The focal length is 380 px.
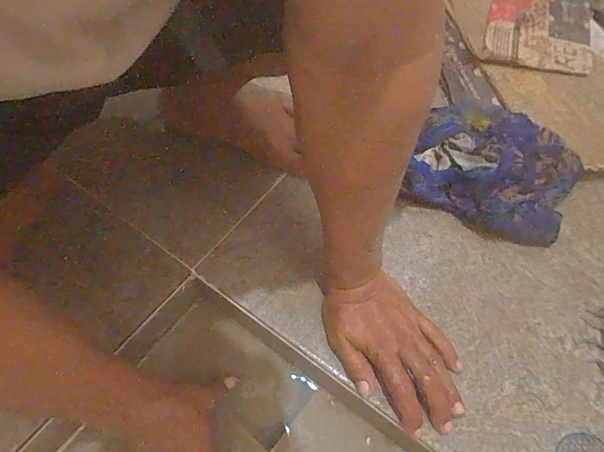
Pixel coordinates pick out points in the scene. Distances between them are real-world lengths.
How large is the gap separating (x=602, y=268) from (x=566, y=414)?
0.208m

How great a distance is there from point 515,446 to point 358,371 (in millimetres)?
175

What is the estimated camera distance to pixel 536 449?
39.0cm

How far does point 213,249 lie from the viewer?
48.8cm

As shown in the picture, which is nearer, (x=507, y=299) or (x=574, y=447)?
(x=574, y=447)

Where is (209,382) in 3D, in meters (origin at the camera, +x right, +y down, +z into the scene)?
(-0.121, 0.203, 0.467)

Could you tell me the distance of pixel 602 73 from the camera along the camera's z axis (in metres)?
0.699

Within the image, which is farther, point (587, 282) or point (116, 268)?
point (587, 282)

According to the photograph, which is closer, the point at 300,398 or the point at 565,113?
the point at 300,398

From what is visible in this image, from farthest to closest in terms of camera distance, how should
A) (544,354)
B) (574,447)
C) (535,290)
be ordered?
(535,290) > (544,354) > (574,447)

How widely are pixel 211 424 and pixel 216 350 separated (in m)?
0.093

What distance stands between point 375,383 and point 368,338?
0.049 metres

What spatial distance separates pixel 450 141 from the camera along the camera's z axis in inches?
21.62

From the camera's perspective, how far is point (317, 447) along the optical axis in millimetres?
455

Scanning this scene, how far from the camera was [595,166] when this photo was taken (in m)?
0.563

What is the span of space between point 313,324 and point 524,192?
1.059 ft

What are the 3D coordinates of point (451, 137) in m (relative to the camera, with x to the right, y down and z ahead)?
(0.204, -0.120, 0.552)

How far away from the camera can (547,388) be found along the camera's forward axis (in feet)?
1.396

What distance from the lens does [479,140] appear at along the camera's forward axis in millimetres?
548

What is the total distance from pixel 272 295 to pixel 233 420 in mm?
165

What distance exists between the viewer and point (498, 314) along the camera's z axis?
468 millimetres

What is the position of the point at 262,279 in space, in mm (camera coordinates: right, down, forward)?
(-52, 69, 473)

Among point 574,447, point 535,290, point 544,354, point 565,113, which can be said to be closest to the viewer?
point 574,447
